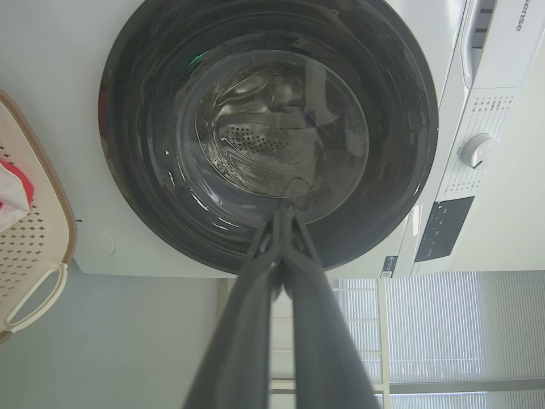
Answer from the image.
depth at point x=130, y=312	91 centimeters
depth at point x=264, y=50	38 centimeters
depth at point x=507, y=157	44 centimeters
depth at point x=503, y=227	54 centimeters
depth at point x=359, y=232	48 centimeters
